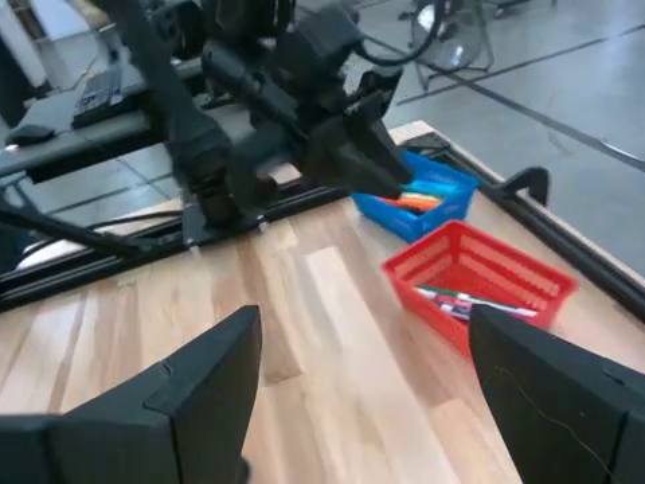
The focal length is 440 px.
The actual distance between pixel 339,63 and pixel 472,77 is close to 335 cm.
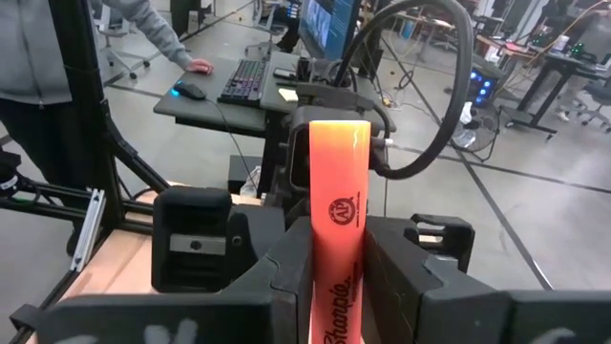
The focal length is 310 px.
The actual distance between pixel 318,92 and pixel 537,161 is close to 420 cm.
